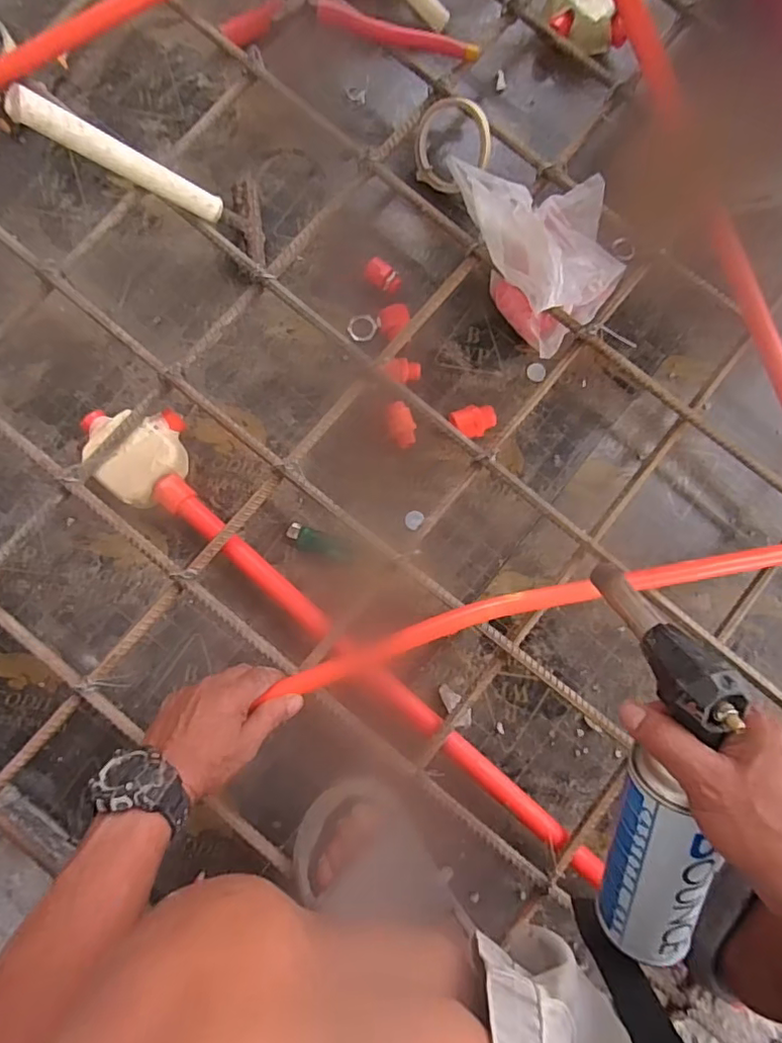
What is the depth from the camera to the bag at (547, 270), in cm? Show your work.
Edge pixels: (483, 170), (548, 360)
Real span across the line of sight ≈ 21.8 cm
Apparent span = √((548 - 483)² + (360 - 170)²) = 201 px
Focal length ≈ 570 px
Depth = focal length × real span / apparent span = 570 × 21.8 / 201 = 61.8 cm
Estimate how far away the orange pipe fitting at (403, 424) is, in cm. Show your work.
Edge pixels: (391, 403), (410, 447)
Real span across the line of sight ≈ 5.5 cm
Apparent span = √((410 - 391)² + (447 - 403)²) = 48 px
Depth = focal length × real span / apparent span = 570 × 5.5 / 48 = 65.3 cm
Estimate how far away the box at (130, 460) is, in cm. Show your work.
Edge pixels: (81, 457), (188, 457)
Real span across the line of sight ≈ 11.5 cm
Apparent span = 188 - 81 = 107 px
Depth = focal length × real span / apparent span = 570 × 11.5 / 107 = 61.3 cm
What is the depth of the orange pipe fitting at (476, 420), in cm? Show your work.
Edge pixels: (449, 421), (497, 421)
Real span across the line of sight ≈ 5.5 cm
Apparent span = 497 - 449 = 48 px
Depth = focal length × real span / apparent span = 570 × 5.5 / 48 = 65.3 cm
